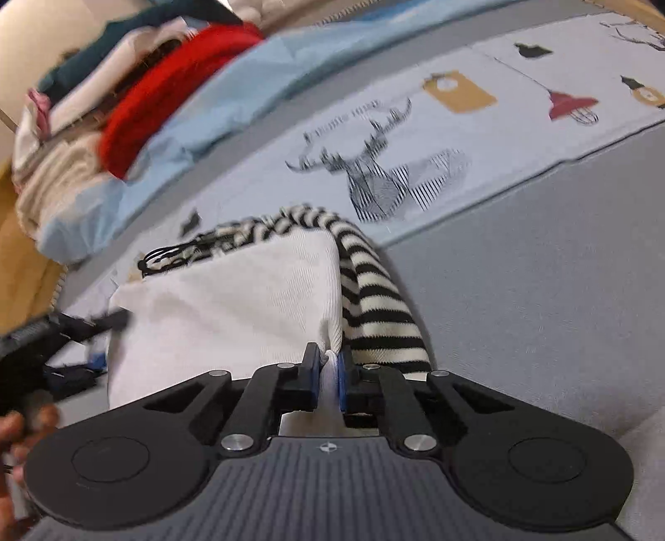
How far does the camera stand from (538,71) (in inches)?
10.33

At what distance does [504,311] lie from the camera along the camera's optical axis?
17.9cm

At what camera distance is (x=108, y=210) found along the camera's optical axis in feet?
2.52

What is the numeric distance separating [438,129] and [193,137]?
1.915 ft

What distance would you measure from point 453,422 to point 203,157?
75.4cm

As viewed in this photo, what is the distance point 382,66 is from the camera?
44.6cm

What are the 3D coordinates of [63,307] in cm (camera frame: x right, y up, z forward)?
(-95.9, -9.7, 80.4)

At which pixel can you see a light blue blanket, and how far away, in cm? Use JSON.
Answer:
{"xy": [232, 95], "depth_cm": 59.1}

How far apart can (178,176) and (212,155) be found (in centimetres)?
12.9

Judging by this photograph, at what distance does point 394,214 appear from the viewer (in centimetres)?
26.8

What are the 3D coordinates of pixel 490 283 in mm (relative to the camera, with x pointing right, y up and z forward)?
(110, -2, 194)

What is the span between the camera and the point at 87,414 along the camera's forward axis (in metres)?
0.40

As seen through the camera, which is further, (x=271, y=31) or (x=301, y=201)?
(x=271, y=31)

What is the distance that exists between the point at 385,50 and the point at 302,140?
11.41 inches

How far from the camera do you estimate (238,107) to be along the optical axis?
1.959ft

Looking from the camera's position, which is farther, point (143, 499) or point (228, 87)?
point (228, 87)

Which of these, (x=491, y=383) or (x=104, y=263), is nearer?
(x=491, y=383)

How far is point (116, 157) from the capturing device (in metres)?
0.69
